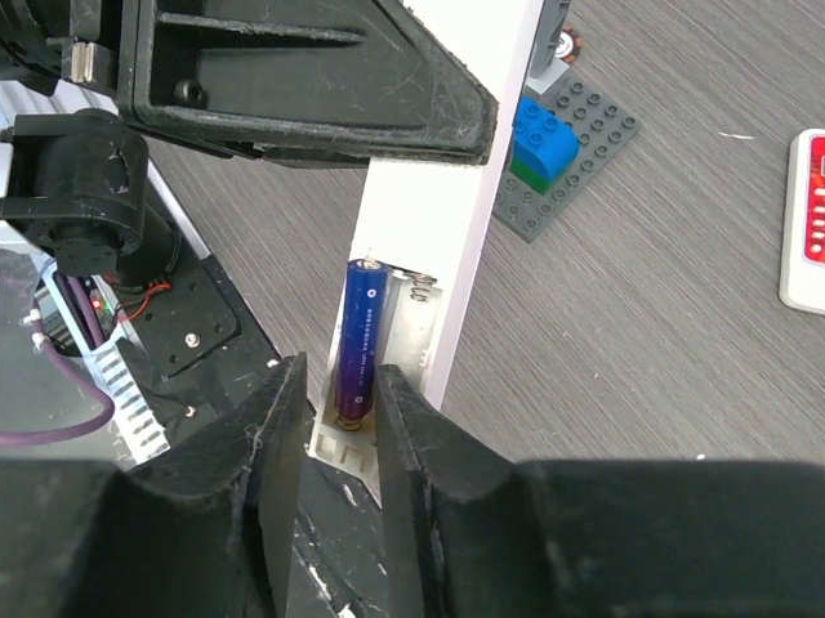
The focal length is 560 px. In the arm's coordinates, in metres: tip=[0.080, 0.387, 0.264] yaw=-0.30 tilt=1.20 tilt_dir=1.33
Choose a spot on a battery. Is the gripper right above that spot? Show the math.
Battery: pixel (364, 335)
Going straight down, the gripper lands at: (338, 373)
Offset right in the image ~ 0.009 m
Offset up in the image ~ 0.008 m
Image right, in the arm's axes = (cos(yaw), sin(yaw)) = (cos(-0.30), sin(-0.30)) = (0.955, -0.296)
Image up, in the arm's axes = (-sin(yaw), cos(yaw)) = (0.296, 0.955)
Move = offset right * image right + offset up * image up = 0.009 * (0.955, -0.296) + 0.008 * (0.296, 0.955) = (0.011, 0.005) m
Target = tip + move = (0.080, 0.387) + (0.011, 0.005) = (0.091, 0.392) m
Length of the move = sqrt(0.011**2 + 0.005**2) = 0.012 m
Lined up (within 0.02 m)? 0.012 < 0.02, so yes
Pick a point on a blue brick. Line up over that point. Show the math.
Blue brick: pixel (538, 148)
Going straight down, the gripper lands at: (338, 373)
Offset right in the image ~ 0.101 m
Offset up in the image ~ 0.194 m
Image right, in the arm's axes = (cos(yaw), sin(yaw)) = (cos(-0.30), sin(-0.30)) = (0.955, -0.296)
Image up, in the arm's axes = (-sin(yaw), cos(yaw)) = (0.296, 0.955)
Move = offset right * image right + offset up * image up = 0.101 * (0.955, -0.296) + 0.194 * (0.296, 0.955) = (0.154, 0.155) m
Target = tip + move = (0.080, 0.387) + (0.154, 0.155) = (0.234, 0.542) m
Length of the move = sqrt(0.154**2 + 0.155**2) = 0.218 m
Lined up before the move (within 0.02 m)? 0.218 >= 0.02, so no
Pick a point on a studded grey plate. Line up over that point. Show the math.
Studded grey plate: pixel (587, 122)
Going straight down, the gripper lands at: (338, 373)
Offset right in the image ~ 0.148 m
Offset up in the image ~ 0.237 m
Image right, in the arm's axes = (cos(yaw), sin(yaw)) = (cos(-0.30), sin(-0.30)) = (0.955, -0.296)
Image up, in the arm's axes = (-sin(yaw), cos(yaw)) = (0.296, 0.955)
Move = offset right * image right + offset up * image up = 0.148 * (0.955, -0.296) + 0.237 * (0.296, 0.955) = (0.211, 0.183) m
Target = tip + move = (0.080, 0.387) + (0.211, 0.183) = (0.291, 0.570) m
Length of the move = sqrt(0.211**2 + 0.183**2) = 0.279 m
Lined up before the move (within 0.02 m)? 0.279 >= 0.02, so no
